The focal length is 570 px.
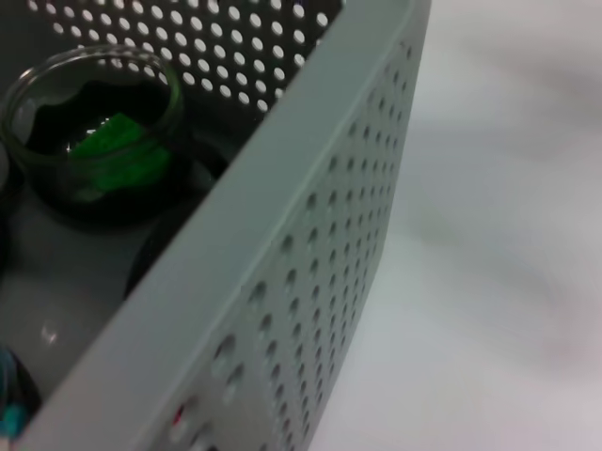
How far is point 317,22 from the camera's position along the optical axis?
0.691ft

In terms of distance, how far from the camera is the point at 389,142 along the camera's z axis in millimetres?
158

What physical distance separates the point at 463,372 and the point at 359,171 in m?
0.117

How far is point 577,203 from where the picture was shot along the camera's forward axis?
0.261 meters

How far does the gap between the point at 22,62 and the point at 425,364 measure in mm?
245

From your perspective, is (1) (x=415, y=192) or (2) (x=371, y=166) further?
(1) (x=415, y=192)

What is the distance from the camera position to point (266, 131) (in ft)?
0.244

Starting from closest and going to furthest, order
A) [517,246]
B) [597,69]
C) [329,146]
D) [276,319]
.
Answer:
[329,146]
[276,319]
[517,246]
[597,69]

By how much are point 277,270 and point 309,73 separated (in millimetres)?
33

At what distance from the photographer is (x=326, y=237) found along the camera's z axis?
123mm

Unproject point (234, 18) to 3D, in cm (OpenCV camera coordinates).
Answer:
(-2.4, -8.4, 22.8)

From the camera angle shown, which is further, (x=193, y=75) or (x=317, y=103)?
(x=193, y=75)

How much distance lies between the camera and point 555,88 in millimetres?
308

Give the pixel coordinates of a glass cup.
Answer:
[94, 132]

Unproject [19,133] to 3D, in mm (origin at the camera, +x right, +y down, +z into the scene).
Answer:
(-115, -40, 241)

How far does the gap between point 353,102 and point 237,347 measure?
0.136 feet

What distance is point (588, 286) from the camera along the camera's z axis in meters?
0.235

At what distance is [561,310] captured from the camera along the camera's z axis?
0.751 ft
